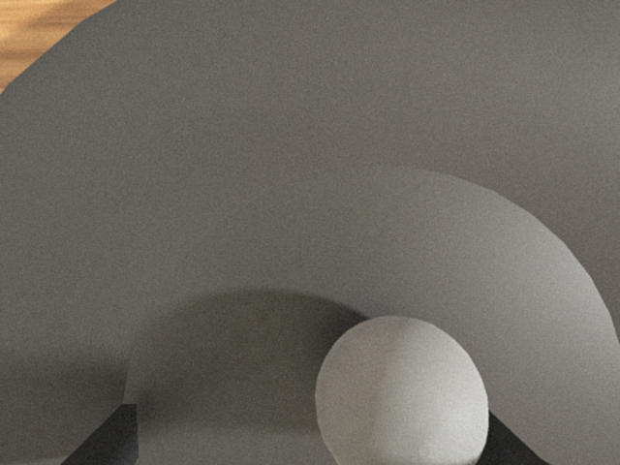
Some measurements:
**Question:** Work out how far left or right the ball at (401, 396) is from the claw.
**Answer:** right: 0.8 inches

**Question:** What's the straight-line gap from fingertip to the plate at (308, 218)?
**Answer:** 2.3 inches

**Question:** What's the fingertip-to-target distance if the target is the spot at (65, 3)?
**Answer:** 5.3 inches

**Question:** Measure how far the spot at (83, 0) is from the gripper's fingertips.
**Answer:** 5.3 inches

